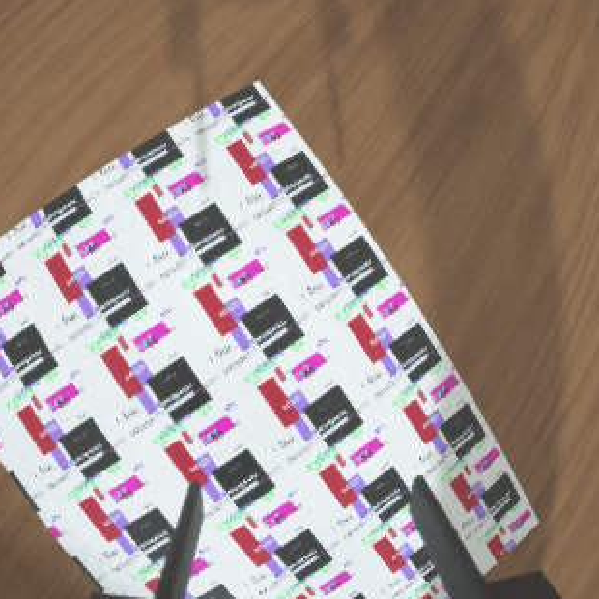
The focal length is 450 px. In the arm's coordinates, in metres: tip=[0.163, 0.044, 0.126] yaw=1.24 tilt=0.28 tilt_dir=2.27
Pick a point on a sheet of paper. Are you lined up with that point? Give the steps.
Sheet of paper: at (232, 387)
Going straight down, the gripper lands at: (268, 441)
Error right in the image ~ -0.016 m
Error up in the image ~ 0.025 m
Image right, in the arm's axes = (cos(yaw), sin(yaw)) = (cos(1.24), sin(1.24)) = (0.325, 0.946)
Image up, in the arm's axes = (-sin(yaw), cos(yaw)) = (-0.946, 0.325)
Move = error right * image right + error up * image up = -0.016 * (0.325, 0.946) + 0.025 * (-0.946, 0.325) = (-0.029, -0.007) m
Target = tip + move = (0.163, 0.044) + (-0.029, -0.007) = (0.134, 0.037) m
Distance to move = sqrt((-0.029)**2 + (-0.007)**2) = 0.030 m
Lined up (within 0.02 m)? 0.030 >= 0.02, so no
